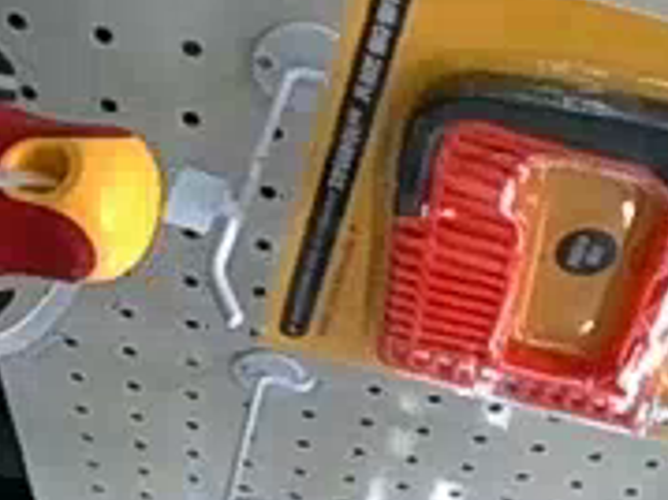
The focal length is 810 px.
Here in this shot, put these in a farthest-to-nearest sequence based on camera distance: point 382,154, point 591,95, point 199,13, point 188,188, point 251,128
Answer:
point 251,128 > point 199,13 > point 188,188 > point 382,154 > point 591,95

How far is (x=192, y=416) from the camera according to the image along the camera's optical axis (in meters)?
0.421

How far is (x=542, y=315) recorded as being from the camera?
22.0 cm

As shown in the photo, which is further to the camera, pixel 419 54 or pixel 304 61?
pixel 304 61

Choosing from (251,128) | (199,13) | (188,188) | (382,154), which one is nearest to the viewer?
(382,154)

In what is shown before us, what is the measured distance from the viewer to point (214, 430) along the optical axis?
0.431m

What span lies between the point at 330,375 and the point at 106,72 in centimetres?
18.0

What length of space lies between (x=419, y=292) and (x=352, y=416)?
21.1 centimetres

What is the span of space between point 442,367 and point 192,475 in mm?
286

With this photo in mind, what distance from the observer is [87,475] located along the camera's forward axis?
48.2cm

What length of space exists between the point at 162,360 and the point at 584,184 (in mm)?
254

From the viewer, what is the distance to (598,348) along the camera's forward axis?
0.730ft

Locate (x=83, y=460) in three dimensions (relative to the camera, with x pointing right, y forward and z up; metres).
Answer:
(-0.141, 0.468, -0.118)

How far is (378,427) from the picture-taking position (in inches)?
16.22

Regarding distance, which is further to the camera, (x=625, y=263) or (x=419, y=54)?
(x=625, y=263)

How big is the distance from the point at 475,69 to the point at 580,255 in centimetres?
5.9

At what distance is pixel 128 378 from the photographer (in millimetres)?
402

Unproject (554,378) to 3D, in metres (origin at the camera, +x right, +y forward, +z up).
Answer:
(0.060, 0.224, -0.035)

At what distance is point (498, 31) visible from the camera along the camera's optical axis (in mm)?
167

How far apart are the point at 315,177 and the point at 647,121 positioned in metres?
0.077

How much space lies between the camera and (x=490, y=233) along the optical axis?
0.191 meters

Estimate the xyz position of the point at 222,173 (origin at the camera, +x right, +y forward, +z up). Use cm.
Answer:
(-4.1, 29.7, 2.9)

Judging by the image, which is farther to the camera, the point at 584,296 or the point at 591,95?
the point at 584,296
